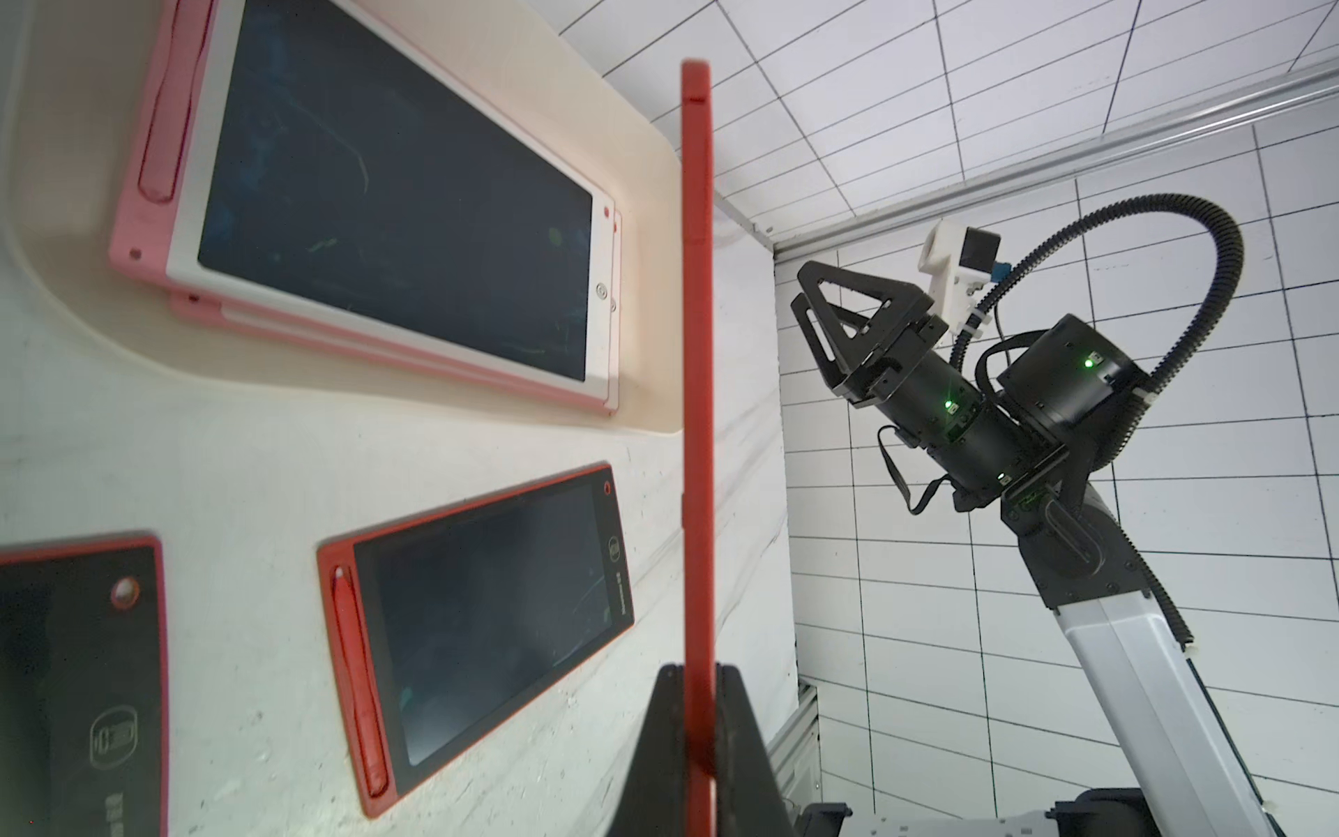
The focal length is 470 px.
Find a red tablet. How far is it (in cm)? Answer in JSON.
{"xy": [476, 597], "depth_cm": 31.7}
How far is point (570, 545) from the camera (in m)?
0.389
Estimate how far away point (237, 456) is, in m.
0.225
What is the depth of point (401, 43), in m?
0.295
